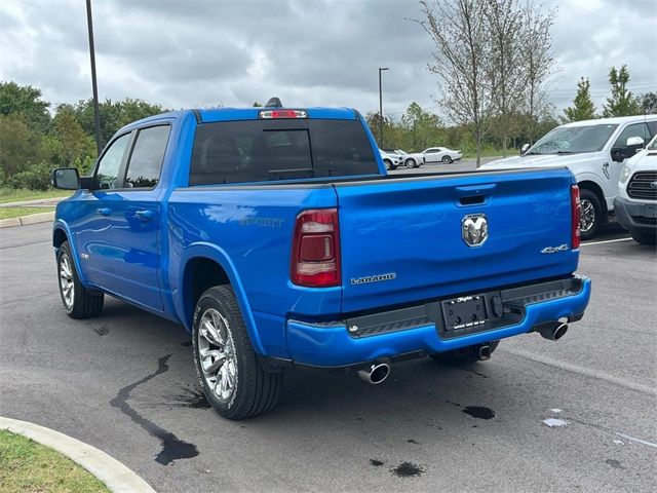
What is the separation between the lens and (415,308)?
383cm

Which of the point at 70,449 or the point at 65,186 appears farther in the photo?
the point at 65,186

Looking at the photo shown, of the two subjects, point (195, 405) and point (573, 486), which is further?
point (195, 405)

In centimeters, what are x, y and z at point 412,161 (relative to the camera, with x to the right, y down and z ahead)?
(628, -636, 5253)

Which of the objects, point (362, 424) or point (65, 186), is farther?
point (65, 186)

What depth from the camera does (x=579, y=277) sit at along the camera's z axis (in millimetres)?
4551

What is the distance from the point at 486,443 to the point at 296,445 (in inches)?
42.9

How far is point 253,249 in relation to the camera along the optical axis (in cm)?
391

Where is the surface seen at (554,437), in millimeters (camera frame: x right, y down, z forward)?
(1312, 1104, 4055)

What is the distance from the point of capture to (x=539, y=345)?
5934 mm

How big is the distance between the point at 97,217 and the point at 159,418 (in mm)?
2477

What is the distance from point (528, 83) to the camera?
2302 centimetres

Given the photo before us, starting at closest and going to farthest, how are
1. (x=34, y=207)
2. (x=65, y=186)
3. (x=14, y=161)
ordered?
(x=65, y=186)
(x=34, y=207)
(x=14, y=161)

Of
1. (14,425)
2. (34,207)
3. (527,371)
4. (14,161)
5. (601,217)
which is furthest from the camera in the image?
(14,161)

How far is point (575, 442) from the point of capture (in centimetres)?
397

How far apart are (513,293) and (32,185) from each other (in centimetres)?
3642

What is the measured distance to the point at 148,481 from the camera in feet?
11.9

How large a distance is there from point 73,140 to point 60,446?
52.0 m

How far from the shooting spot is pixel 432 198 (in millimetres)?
3805

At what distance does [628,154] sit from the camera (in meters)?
11.4

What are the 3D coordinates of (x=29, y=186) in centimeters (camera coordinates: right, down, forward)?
(-1565, -314, 3659)

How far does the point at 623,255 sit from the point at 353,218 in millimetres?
7722

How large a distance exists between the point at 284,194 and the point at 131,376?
2515mm
